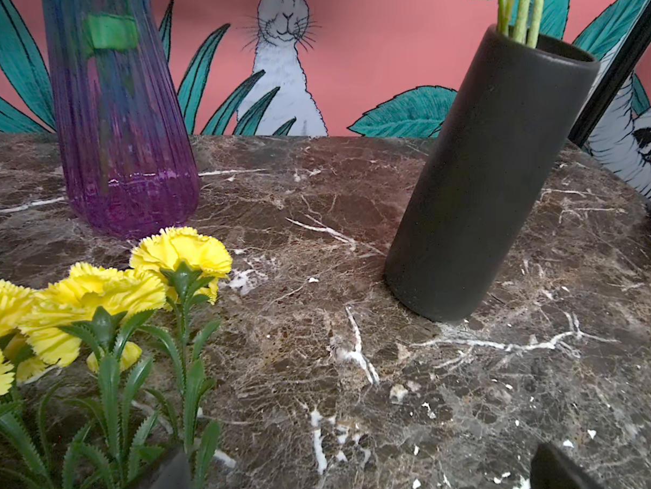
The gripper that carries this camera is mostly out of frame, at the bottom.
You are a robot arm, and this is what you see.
Q: How far off are the gripper fingertips from the yellow carnation at (x=178, y=244) (cm)?
A: About 21.5 cm
Q: what's the forward distance to the yellow flower at (x=131, y=291) from the fingertips along the approach axis
Measure in cm.
A: About 13.4 cm
Q: Left or right of the claw is the fuzzy green stem at (x=532, y=41)?
A: Right
Q: to reach the yellow flower at (x=131, y=291) do the jaws go right? Yes or no?
A: No
